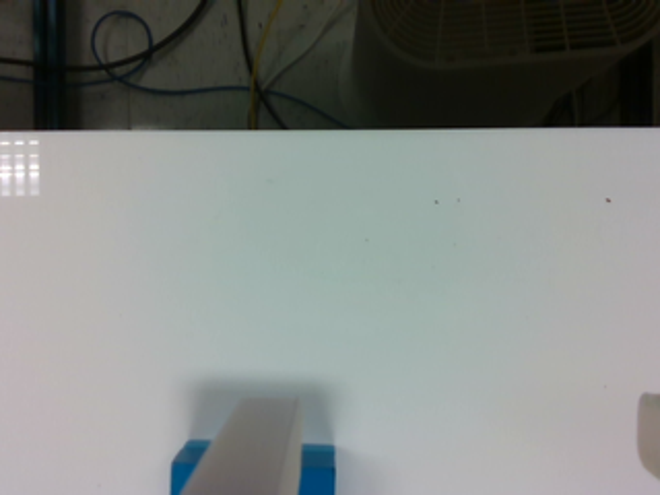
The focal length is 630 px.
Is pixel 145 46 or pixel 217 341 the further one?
pixel 145 46

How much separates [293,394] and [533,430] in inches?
4.42

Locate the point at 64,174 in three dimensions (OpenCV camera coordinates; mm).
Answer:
(-123, -33, 293)

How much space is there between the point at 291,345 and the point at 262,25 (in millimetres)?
1103

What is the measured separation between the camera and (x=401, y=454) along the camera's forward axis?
0.972 feet

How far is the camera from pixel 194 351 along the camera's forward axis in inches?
11.62

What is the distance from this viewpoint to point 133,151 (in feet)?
0.961

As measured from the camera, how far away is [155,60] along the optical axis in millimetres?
1277

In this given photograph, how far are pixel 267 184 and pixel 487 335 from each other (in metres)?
0.124

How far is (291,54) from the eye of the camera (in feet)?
4.180

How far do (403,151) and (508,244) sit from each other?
2.56 inches

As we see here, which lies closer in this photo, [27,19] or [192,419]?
[192,419]

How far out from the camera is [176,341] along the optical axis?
0.295m

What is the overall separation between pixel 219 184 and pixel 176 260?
0.041 metres

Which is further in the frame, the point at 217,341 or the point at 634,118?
the point at 634,118

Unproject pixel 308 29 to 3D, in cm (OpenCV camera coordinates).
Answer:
(-4.7, -43.3, 127.2)

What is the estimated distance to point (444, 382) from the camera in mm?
295

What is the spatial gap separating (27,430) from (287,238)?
15.0cm

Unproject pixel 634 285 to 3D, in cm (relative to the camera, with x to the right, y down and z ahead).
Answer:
(14.0, 1.8, 29.4)

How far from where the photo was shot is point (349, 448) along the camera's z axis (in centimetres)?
29.6

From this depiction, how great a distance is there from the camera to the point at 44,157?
0.293 meters
